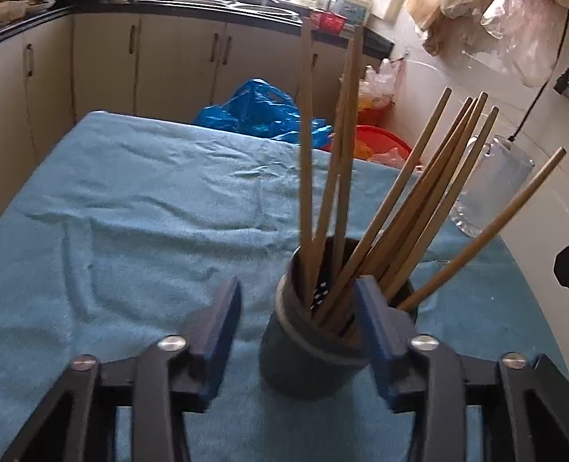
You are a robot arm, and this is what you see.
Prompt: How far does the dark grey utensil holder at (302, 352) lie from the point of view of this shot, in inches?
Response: Its depth is about 6.5 inches.

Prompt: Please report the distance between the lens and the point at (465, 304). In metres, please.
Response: 0.322 metres from the camera.

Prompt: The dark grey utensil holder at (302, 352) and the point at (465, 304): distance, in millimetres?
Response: Approximately 259 millimetres.

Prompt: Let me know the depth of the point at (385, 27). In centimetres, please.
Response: I'd estimate 117.5 centimetres.

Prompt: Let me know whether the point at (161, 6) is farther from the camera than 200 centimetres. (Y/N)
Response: N

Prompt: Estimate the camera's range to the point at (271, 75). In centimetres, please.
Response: It's 120.7 centimetres away.

